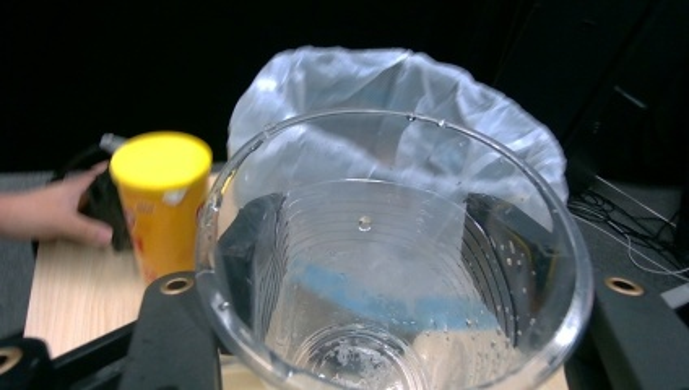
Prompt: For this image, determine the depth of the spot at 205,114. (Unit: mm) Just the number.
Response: 1063

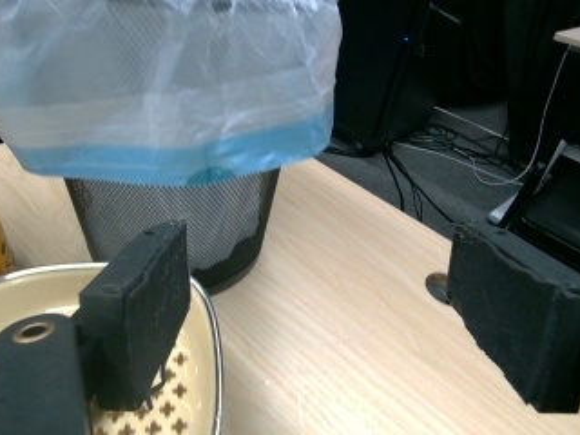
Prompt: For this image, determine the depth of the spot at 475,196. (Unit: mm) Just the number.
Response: 1815

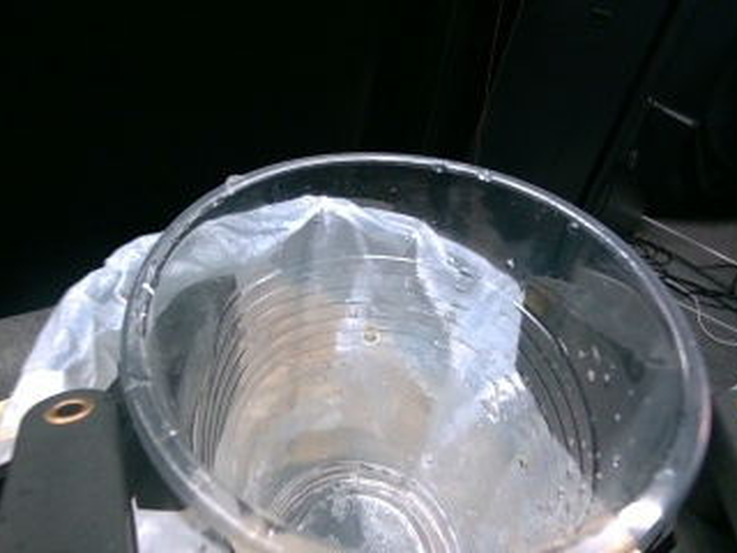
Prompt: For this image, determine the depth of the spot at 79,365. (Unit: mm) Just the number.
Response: 197

